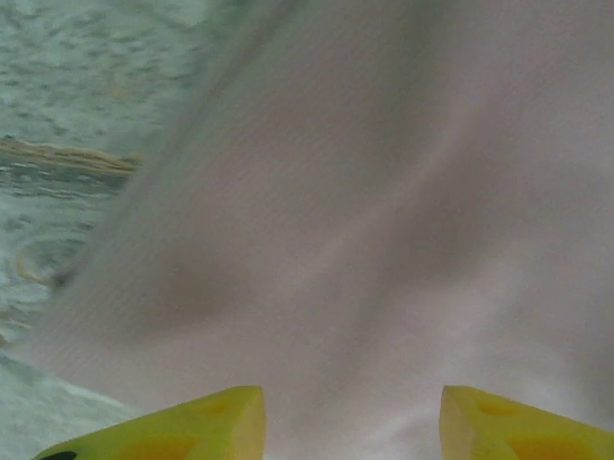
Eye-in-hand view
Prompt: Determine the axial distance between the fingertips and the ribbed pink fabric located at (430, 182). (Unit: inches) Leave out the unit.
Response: 1.5

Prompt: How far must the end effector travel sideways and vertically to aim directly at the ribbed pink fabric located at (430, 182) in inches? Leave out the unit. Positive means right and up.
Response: (0.8, 1.5)

